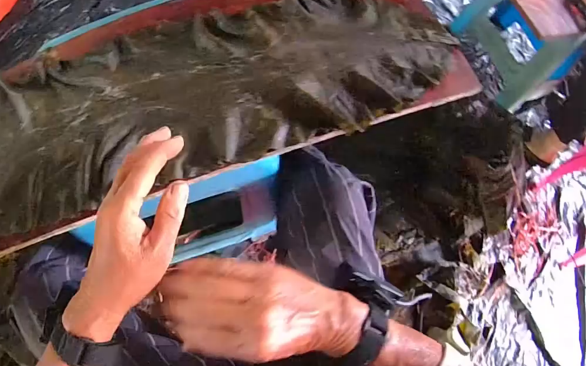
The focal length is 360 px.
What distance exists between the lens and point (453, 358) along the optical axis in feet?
0.992

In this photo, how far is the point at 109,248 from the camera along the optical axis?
235 millimetres

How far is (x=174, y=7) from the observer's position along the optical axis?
415 millimetres

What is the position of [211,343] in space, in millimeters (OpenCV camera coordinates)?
(-54, 116, 239)

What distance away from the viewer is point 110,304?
23.1 centimetres

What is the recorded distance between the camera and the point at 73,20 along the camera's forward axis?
877 millimetres

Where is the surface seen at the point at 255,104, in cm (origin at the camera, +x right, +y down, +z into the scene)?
(-3.8, -8.5, 39.0)

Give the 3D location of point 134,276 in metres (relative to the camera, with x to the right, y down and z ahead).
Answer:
(-0.114, 0.068, 0.239)

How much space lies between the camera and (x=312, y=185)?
17.28 inches

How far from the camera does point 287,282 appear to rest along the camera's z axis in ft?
0.890

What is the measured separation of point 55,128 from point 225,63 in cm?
21.1

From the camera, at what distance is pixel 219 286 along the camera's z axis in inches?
9.72

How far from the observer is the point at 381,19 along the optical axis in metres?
0.459
